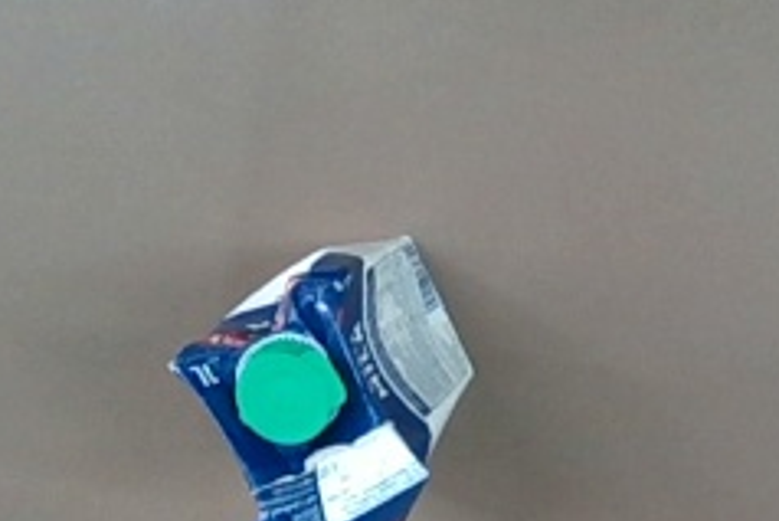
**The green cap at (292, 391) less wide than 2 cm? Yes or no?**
no

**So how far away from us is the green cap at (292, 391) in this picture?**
0.389 m

